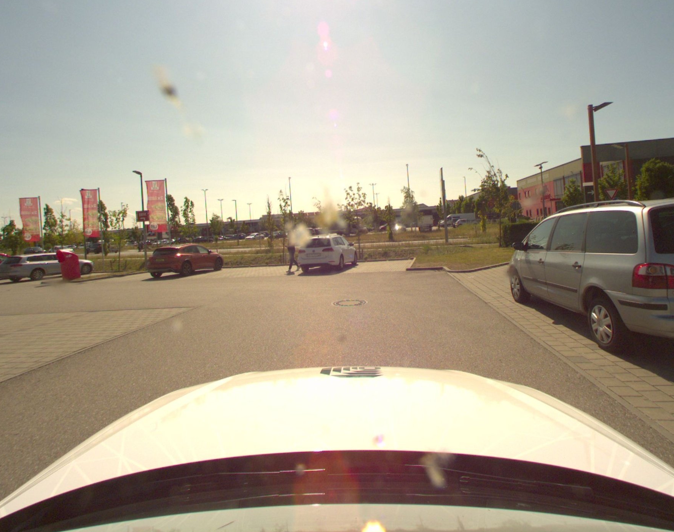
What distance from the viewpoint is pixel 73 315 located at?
8.39m

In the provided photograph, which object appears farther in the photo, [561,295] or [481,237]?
[481,237]

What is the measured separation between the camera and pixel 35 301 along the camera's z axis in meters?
11.3

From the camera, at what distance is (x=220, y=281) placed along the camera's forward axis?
1372cm

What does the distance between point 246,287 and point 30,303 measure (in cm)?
614

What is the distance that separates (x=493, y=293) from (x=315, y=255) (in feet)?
26.1

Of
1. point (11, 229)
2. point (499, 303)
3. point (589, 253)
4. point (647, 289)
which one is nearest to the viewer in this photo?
point (647, 289)

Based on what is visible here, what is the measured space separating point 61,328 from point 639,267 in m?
8.65

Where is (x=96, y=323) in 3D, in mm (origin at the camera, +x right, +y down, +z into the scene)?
(-4503, 1036, 7163)

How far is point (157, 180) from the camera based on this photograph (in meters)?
28.1

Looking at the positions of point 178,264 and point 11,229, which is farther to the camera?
point 11,229

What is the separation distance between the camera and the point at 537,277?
603 cm

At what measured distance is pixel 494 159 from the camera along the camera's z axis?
21.2m

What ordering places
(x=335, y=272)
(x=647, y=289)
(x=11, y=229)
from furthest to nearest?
(x=11, y=229) → (x=335, y=272) → (x=647, y=289)

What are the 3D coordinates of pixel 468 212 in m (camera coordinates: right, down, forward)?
(26.46, -10.82, 73.09)

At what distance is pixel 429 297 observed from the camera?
8.00 meters

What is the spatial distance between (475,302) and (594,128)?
12226 millimetres

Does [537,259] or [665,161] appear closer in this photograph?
[537,259]

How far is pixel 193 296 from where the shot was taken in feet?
33.5

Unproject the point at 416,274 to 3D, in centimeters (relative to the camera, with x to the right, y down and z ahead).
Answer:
(258, 24, 1206)

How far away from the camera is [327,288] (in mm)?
10103

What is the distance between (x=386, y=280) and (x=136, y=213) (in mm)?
18028

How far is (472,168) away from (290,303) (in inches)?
695
